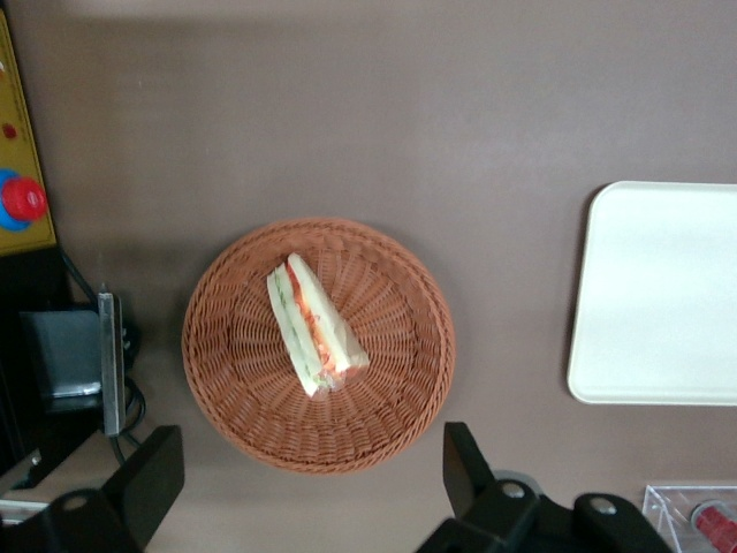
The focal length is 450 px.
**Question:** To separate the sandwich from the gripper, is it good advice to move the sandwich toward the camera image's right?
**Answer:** No.

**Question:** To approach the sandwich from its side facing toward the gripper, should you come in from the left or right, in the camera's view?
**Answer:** Right.

